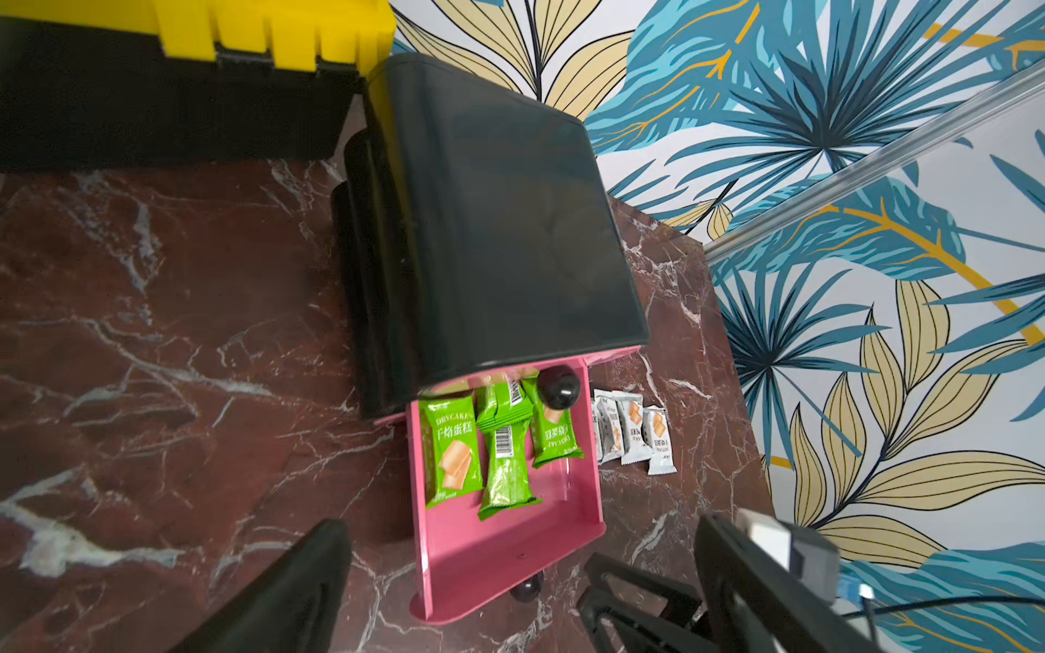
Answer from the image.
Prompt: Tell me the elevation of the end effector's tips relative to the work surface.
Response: The drop is 0.253 m.

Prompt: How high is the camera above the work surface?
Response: It's 0.341 m up.

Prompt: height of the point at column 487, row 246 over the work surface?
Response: Its height is 0.180 m.

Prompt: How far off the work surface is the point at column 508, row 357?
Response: Its height is 0.182 m.

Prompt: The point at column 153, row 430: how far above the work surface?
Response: It's 0.000 m up.

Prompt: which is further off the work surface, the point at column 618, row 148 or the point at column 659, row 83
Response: The point at column 659, row 83 is higher.

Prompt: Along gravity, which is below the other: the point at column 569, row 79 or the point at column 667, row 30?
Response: The point at column 569, row 79 is lower.

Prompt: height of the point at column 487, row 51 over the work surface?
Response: Its height is 0.091 m.

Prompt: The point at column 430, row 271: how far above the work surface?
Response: It's 0.164 m up.

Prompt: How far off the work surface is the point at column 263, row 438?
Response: Its height is 0.000 m.

